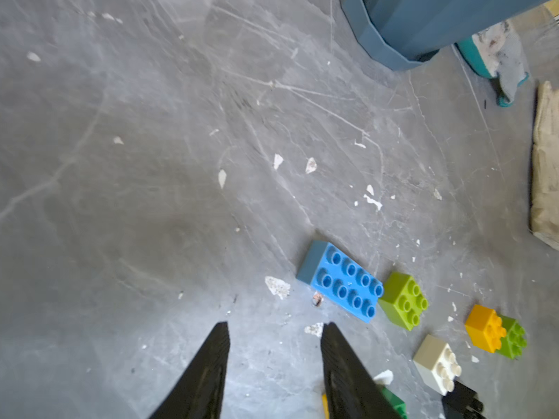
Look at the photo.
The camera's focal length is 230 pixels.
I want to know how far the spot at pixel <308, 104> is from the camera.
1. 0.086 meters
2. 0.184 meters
2.
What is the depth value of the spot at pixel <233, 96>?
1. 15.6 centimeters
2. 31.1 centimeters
1.
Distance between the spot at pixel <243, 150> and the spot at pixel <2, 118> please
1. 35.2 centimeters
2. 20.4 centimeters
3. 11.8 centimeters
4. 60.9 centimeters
3.
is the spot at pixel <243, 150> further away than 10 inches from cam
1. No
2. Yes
1.
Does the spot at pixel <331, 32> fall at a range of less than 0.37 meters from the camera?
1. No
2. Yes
2.
